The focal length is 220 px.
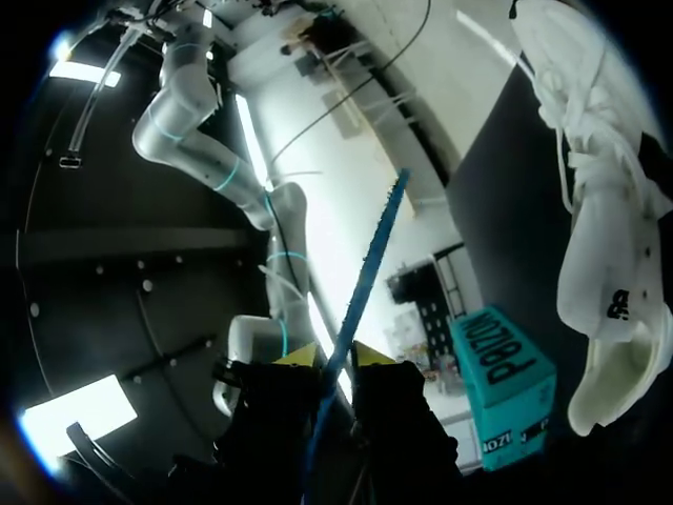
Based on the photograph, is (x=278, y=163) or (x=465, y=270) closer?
(x=465, y=270)

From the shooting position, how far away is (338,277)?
3.27 metres

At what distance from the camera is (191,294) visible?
7.195ft

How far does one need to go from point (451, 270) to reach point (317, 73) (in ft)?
13.23

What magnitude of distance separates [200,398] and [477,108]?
3660mm

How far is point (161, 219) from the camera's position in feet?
6.66

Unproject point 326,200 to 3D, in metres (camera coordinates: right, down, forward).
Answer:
(-0.160, -0.854, 3.218)

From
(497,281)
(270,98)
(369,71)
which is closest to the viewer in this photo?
(497,281)

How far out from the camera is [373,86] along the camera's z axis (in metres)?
2.69

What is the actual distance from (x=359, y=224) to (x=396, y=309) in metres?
1.31

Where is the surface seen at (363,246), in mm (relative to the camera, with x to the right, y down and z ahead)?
(364, -159, 3102)

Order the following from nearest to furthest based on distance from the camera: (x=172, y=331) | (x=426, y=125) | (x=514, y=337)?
1. (x=514, y=337)
2. (x=172, y=331)
3. (x=426, y=125)

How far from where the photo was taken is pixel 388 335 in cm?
305.9

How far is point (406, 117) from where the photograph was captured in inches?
106.19

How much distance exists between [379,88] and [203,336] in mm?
4180

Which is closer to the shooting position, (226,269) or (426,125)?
(426,125)

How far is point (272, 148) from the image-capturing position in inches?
134.23

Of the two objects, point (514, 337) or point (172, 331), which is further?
point (172, 331)

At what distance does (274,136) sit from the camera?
3.38 metres

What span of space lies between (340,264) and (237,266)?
1545mm

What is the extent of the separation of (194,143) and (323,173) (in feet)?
10.06

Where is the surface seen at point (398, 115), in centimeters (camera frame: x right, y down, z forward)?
(90.1, -212.1, 272.1)

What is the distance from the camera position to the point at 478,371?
1.107 ft
